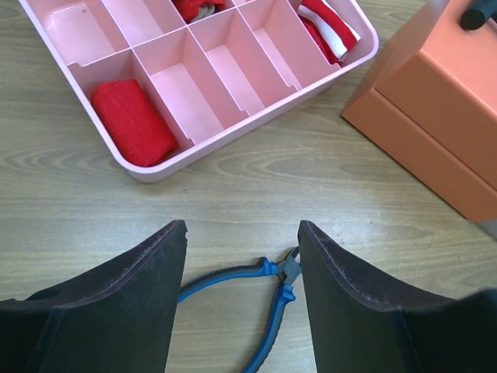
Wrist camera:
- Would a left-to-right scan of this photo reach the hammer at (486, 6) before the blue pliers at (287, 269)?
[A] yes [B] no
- [B] no
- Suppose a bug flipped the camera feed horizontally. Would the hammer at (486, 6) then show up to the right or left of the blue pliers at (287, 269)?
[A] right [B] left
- [B] left
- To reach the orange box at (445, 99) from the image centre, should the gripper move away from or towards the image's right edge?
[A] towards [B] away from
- [A] towards
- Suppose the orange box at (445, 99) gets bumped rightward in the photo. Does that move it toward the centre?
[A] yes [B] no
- [B] no
